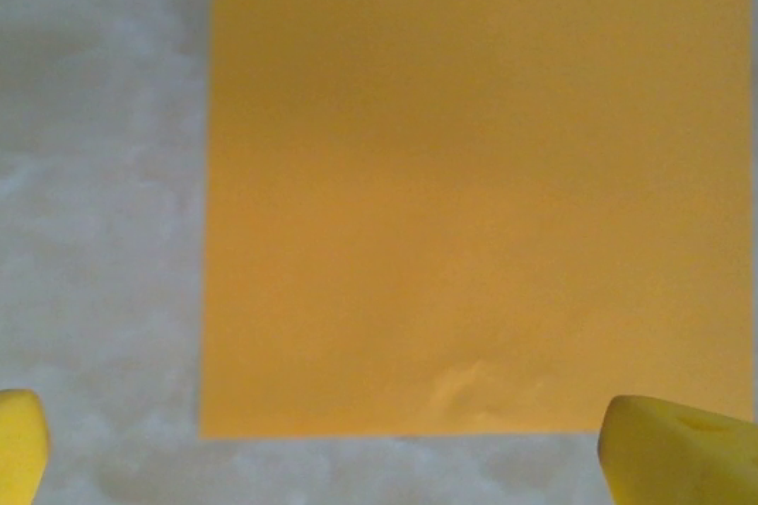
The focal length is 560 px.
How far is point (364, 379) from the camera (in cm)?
18.6
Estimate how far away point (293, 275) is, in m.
0.184
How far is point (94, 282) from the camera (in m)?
0.179
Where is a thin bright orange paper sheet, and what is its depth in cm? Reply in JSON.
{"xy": [477, 219], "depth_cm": 19.0}
